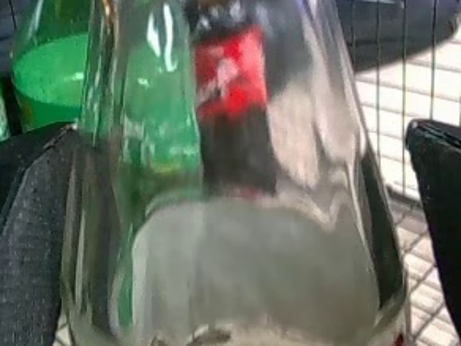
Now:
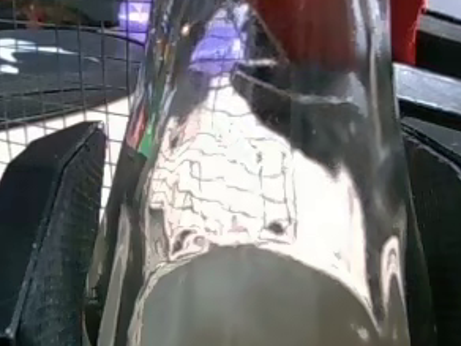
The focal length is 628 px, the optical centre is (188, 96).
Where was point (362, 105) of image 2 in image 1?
moved
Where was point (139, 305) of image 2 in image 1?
moved
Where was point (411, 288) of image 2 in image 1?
on the gripper
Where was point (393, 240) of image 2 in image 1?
moved
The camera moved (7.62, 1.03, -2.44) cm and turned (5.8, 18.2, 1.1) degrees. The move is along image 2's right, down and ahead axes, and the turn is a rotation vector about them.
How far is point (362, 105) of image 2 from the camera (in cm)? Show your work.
Same point in image 1: it moved, so can't triangulate
Estimated depth: about 7.5 cm
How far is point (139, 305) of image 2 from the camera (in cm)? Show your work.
Same point in image 1: it moved, so can't triangulate
Estimated depth: about 7.4 cm
